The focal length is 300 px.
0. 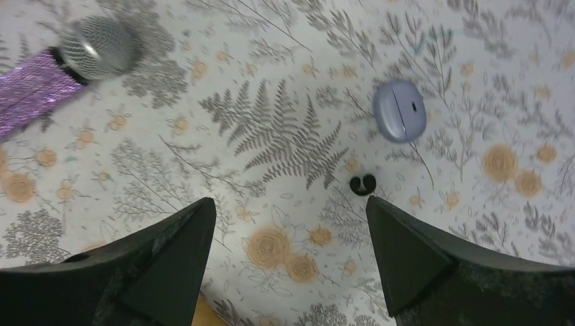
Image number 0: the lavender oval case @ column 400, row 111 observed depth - 11.2 in
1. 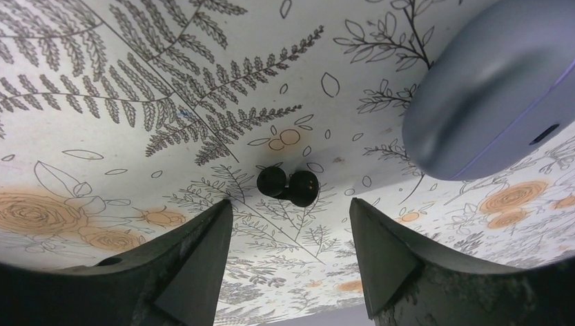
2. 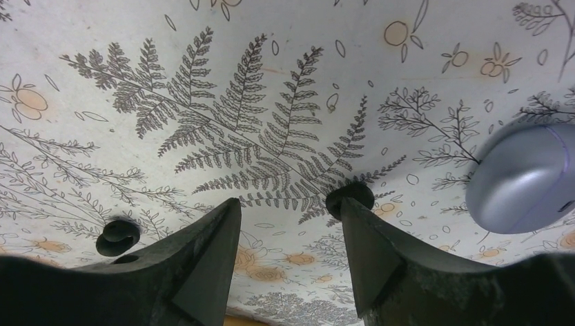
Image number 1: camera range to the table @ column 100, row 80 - 3.4 in
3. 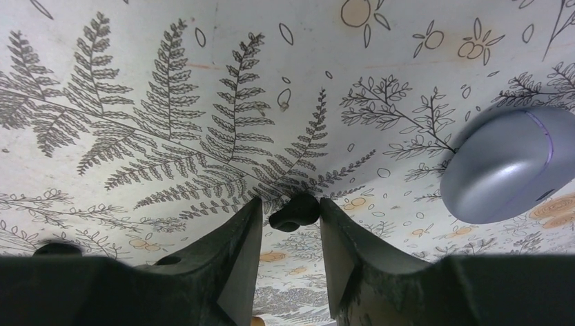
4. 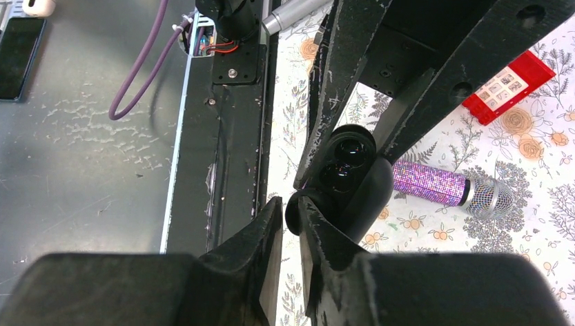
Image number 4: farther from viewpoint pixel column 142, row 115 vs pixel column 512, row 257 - Pixel column 142, row 115
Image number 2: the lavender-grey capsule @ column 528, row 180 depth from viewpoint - 4.8 in
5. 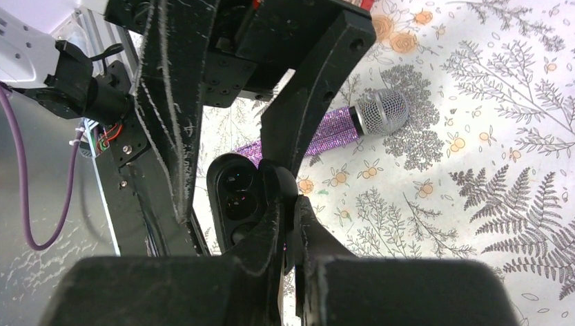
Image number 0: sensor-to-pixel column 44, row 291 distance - 1.9 in
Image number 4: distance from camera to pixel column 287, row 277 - 15.1 in
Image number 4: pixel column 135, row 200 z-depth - 17.2 in
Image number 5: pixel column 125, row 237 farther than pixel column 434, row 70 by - 3.8 in
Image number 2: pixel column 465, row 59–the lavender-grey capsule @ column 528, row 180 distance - 2.3 in
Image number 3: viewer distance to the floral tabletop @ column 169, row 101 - 3.7 in
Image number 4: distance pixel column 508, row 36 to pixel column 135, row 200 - 18.1 in
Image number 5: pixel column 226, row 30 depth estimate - 6.2 in
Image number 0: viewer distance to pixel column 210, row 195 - 12.0 in
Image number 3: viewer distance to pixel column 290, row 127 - 4.3 in
